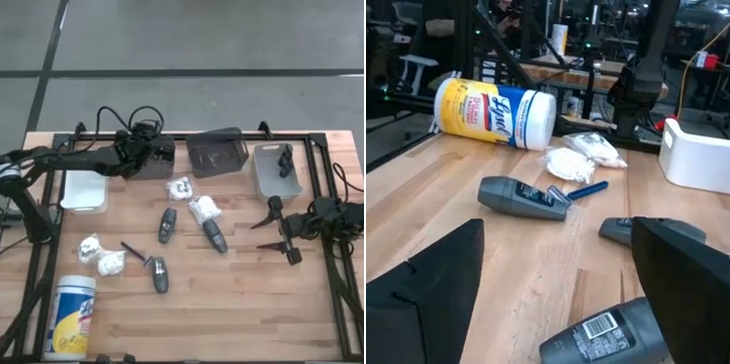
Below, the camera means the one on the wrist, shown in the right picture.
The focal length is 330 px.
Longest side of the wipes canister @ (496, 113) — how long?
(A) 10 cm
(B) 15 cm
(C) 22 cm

C

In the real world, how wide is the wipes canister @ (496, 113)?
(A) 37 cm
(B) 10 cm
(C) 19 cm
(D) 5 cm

B

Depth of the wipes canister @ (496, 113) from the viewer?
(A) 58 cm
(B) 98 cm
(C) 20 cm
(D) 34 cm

A

